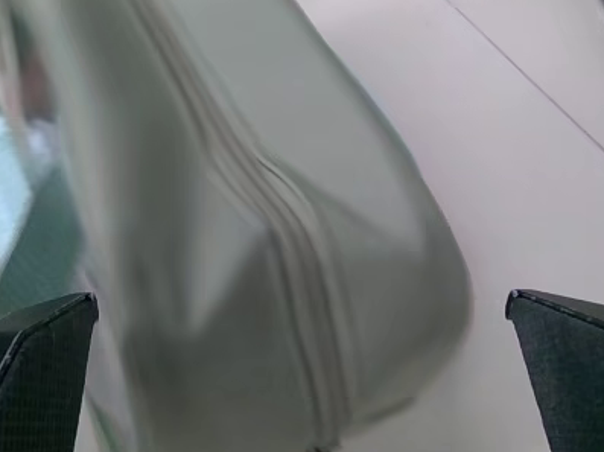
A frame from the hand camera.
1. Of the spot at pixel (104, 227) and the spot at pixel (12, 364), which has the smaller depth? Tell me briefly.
The spot at pixel (12, 364) is in front.
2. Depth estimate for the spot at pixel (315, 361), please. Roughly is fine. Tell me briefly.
I'd estimate 14 cm.
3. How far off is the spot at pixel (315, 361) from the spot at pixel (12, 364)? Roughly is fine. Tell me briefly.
Looks like 8 cm.
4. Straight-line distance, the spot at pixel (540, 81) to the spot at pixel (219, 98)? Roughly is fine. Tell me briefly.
roughly 31 cm
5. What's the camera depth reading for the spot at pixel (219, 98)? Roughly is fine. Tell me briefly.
Depth: 15 cm.
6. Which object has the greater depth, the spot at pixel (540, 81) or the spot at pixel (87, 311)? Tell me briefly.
The farther one is the spot at pixel (540, 81).
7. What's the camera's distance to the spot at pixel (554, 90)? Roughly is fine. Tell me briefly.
Estimated at 40 cm.
